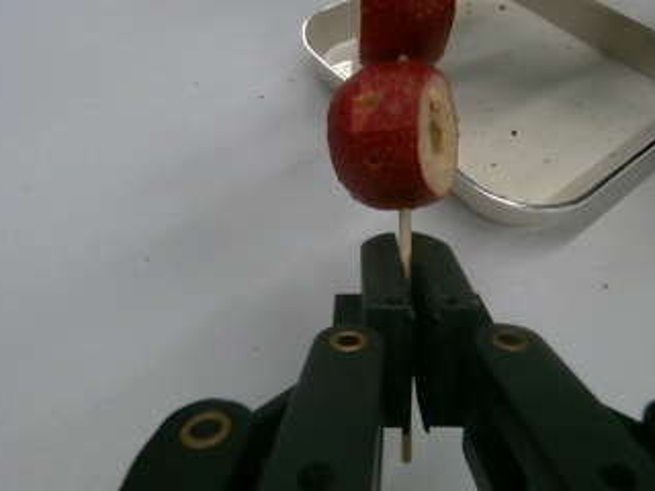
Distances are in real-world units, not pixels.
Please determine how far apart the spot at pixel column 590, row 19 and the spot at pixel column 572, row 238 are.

14.2 centimeters

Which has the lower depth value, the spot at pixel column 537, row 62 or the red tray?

Red tray not visible

